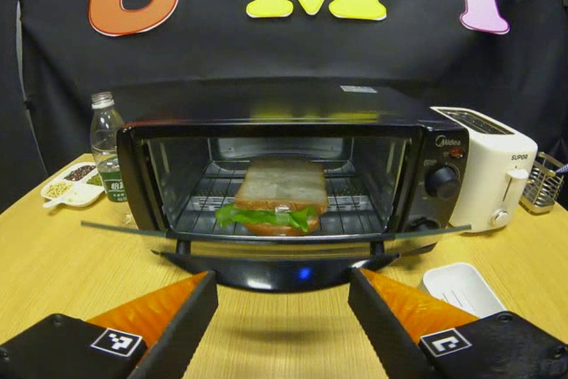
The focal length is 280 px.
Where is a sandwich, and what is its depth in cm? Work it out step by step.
Pixel: (277, 206)
Edge pixels: (235, 197), (326, 197)
Apparent size = 326 - 235 = 91 px
True size ~ 9.8 cm
Depth = focal length * true size / apparent size = 280 * 9.8 / 91 = 30.2 cm
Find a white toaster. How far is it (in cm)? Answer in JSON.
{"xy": [501, 148], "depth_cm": 27.9}
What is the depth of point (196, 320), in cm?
10.5
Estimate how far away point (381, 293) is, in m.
0.115
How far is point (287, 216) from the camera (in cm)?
28.9
